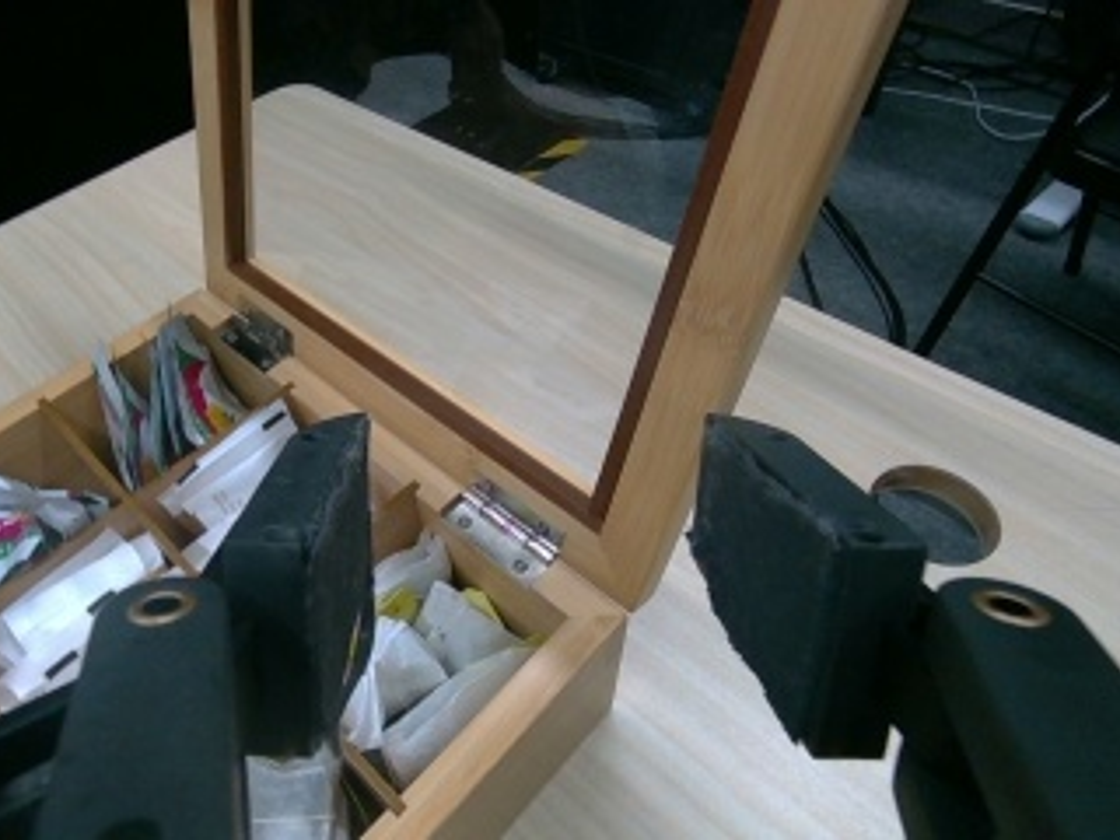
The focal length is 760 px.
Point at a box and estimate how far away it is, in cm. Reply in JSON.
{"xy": [449, 446], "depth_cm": 25.2}
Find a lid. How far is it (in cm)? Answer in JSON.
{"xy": [512, 306], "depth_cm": 22.5}
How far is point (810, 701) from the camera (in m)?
0.07
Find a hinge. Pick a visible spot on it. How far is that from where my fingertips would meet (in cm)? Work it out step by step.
Where the fingertips would meet: pixel (527, 463), depth ≈ 11.2 cm
Hinge: pixel (512, 533), depth ≈ 23.9 cm
Ahead = object depth - fingertip depth = 23.9 - 11.2 = 12.7 cm
Right of the fingertips ≈ 0.5 cm
Down from the fingertips ≈ 2.9 cm
Total distance = √(ahead² + right² + down²) = √(12.7² + 0.5² + 2.9²) = 13.0 cm
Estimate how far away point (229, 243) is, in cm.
30.9
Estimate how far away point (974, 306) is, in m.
1.28
